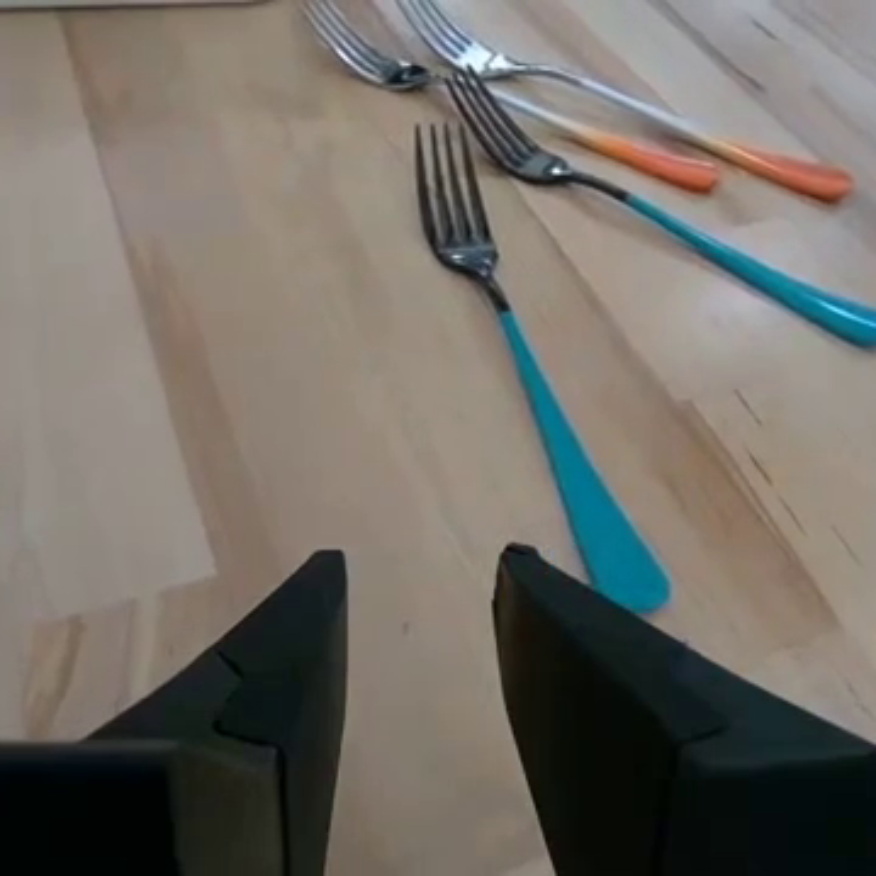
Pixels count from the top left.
[request] If the gripper is at the image centre, which way, right or left, must it move in the image to reach the teal-handled fork near 860,324?
a. right
b. left
[reply] a.
[request] Suppose a fan blew on the teal-handled fork near 860,324 from the side that faces away from the centre of the picture. Which way would it get pushed, right or left?
a. right
b. left
[reply] b.
